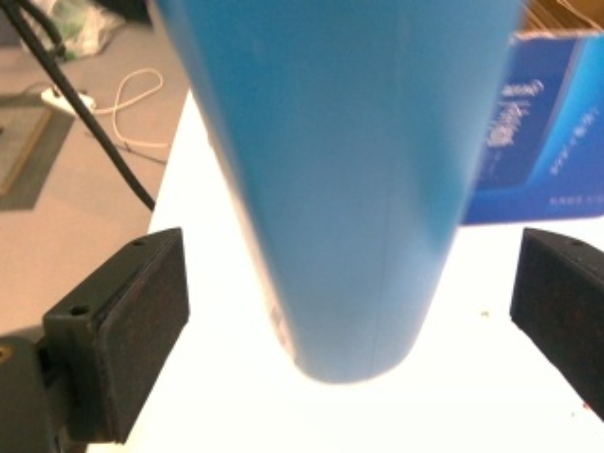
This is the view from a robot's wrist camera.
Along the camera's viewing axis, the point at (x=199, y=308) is 0.299 m out.
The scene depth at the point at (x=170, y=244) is 0.089 m.
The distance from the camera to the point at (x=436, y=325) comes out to 0.283 m.
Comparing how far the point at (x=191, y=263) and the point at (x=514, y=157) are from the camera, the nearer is the point at (x=514, y=157).
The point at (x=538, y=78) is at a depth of 0.223 m.
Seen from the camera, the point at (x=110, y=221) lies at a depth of 1.107 m.
